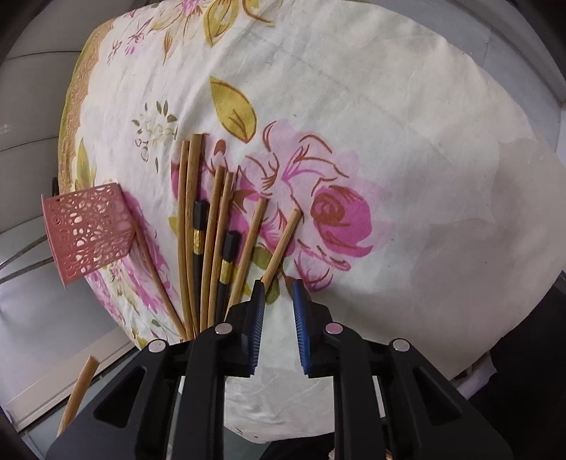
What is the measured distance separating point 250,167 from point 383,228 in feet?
0.26

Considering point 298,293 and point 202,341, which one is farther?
point 298,293

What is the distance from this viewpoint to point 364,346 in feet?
0.22

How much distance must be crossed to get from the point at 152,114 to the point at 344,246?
18.2 centimetres

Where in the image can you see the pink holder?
(88,233)

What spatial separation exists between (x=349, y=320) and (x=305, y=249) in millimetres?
53

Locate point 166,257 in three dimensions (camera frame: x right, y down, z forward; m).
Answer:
(-0.107, 0.022, 0.186)

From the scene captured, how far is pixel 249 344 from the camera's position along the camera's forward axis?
7.5cm

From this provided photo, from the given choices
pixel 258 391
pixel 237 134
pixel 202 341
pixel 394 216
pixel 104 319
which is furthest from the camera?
pixel 104 319

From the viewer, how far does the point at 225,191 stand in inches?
5.06

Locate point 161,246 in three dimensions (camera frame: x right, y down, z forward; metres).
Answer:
(-0.111, 0.011, 0.185)

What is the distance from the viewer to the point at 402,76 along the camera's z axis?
70 millimetres

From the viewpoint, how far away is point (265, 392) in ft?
0.63

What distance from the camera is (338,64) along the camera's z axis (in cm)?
8.1

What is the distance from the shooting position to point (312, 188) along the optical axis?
10.9cm

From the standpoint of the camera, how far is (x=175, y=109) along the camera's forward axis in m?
0.13

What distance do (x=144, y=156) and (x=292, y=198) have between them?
0.483ft
